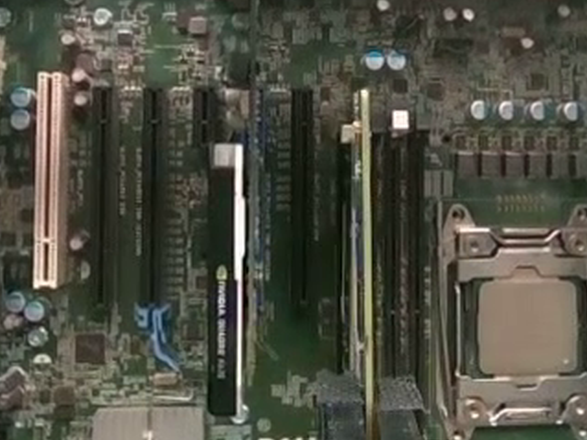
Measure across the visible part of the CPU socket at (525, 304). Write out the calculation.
Actual size ≈ 8.3 cm
Edges: (525, 229), (525, 424)
Size in the image = 424 - 229 = 195 px
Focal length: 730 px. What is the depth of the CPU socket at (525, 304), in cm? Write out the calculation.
Depth = focal length × actual size / size in the image = 730 × 8.3 / 195 = 31.1 cm
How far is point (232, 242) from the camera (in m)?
0.237
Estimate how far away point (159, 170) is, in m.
0.302
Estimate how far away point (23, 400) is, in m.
0.296
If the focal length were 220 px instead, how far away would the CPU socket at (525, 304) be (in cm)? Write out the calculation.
Depth = focal length × actual size / size in the image = 220 × 8.3 / 195 = 9.4 cm
